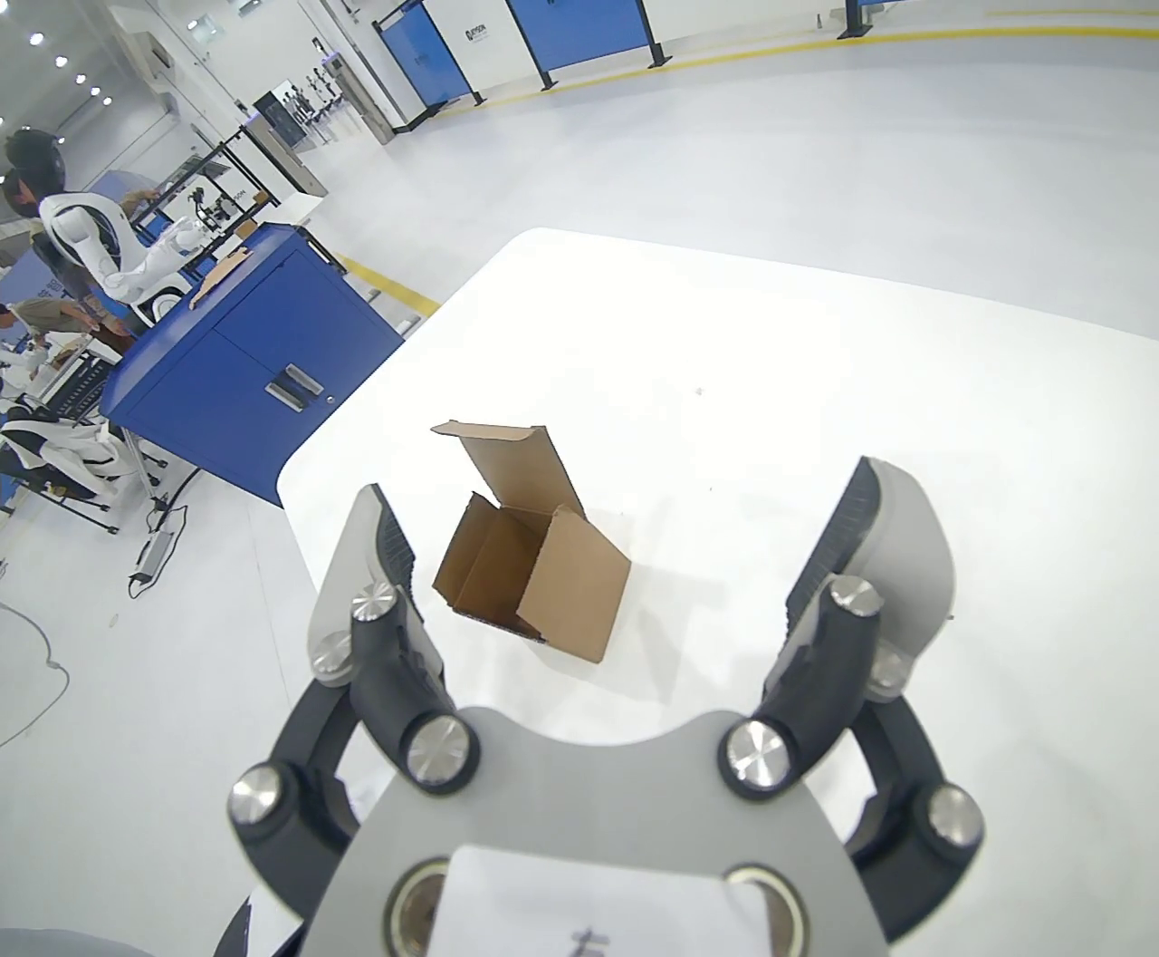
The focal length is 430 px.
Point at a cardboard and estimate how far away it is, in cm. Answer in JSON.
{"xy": [532, 583], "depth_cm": 25.3}
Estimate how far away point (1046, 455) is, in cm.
27.1
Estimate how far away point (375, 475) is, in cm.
54.4
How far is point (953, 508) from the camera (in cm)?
27.8
